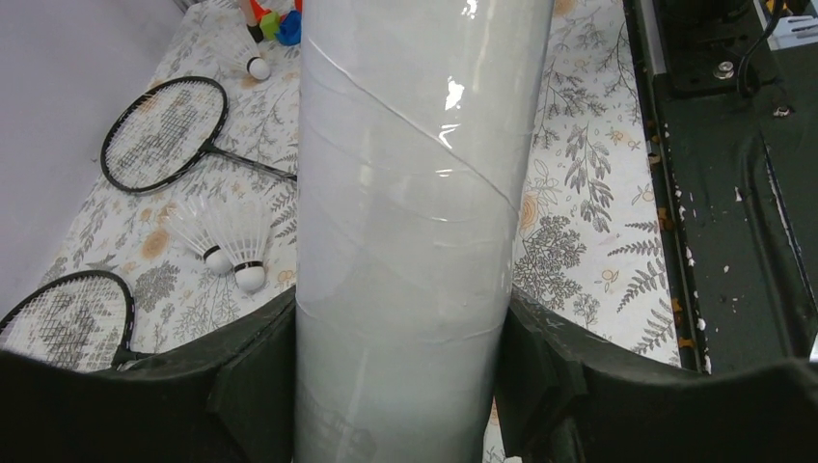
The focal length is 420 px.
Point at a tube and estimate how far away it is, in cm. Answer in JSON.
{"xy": [415, 193], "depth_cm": 8.4}
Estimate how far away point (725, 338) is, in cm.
25.9
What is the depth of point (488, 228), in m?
0.09
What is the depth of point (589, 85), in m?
0.38
